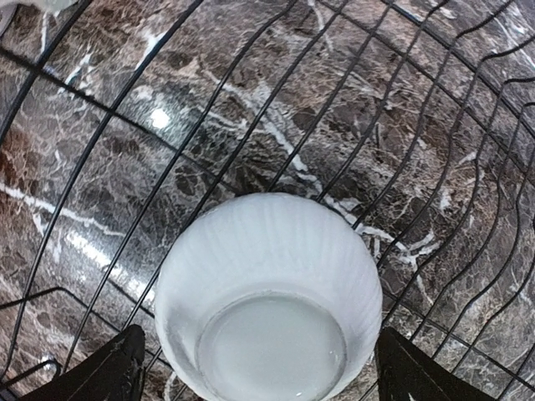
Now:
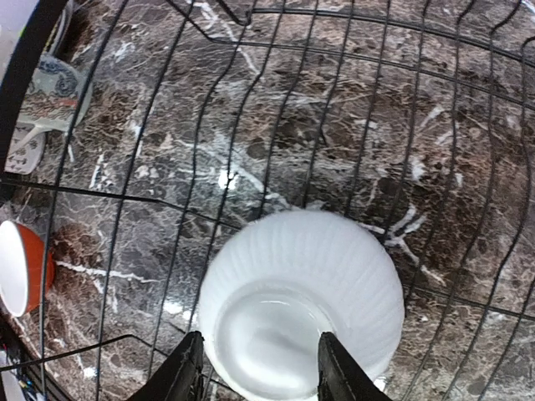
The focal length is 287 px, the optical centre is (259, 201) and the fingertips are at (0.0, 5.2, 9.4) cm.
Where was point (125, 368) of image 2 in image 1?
[56, 331]
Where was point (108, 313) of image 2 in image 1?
[44, 260]
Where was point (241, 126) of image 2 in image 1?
[293, 87]
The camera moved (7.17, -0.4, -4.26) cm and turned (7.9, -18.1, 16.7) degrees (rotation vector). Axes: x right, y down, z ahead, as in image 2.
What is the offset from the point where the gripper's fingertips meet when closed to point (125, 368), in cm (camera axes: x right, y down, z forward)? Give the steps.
Match in image 1: (56, 331)
Lens distortion: noticeable, but triangulation still works here
Corrected for the turn = (56, 331) rotated by (-7.9, 18.1, -16.7) degrees = (205, 399)
Parallax in x = 205 - 125 = 80 px
Pixels from centre = 205 - 259 = -54 px
Depth = (focal length * move right - pixels from centre * move ahead) / parallax = (287 * 7.17 - (-54) * (-4.26)) / 80 = (2057.79 - 230.04) / 80 = 1827.75 / 80 = 22.8 cm
Right of the camera ≈ -13.1 cm
Down from the camera ≈ 16.4 cm
From the fingertips = (right, down, depth) - fingertips = (-13.1, 16.4, 22.8) - (0.0, 5.2, 9.4) = (-13.1, 11.2, 13.4) cm
Between the fingers? no
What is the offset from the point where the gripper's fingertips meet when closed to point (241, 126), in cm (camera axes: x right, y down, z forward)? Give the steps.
Match in image 1: (293, 87)
Lens distortion: small
Corrected for the turn = (293, 87) rotated by (-7.9, 18.1, -16.7) degrees = (356, 106)
Parallax in x = 356 - 241 = 115 px
Pixels from centre = 356 - 259 = 97 px
Depth = (focal length * move right - pixels from centre * move ahead) / parallax = (287 * 7.17 - 97 * (-4.26)) / 115 = (2057.79 - (-413.22)) / 115 = 2471.01 / 115 = 21.5 cm
Right of the camera = (x - centre x) * depth / focal length = (241 - 259) * 21.5 / 287 = -1.3 cm
Down from the camera = (y - centre y) * depth / focal length = (126 - 201) * 21.5 / 287 = -5.6 cm
From the fingertips = (right, down, depth) - fingertips = (-1.3, -5.6, 21.5) - (0.0, 5.2, 9.4) = (-1.3, -10.8, 12.1) cm
Between the fingers? no
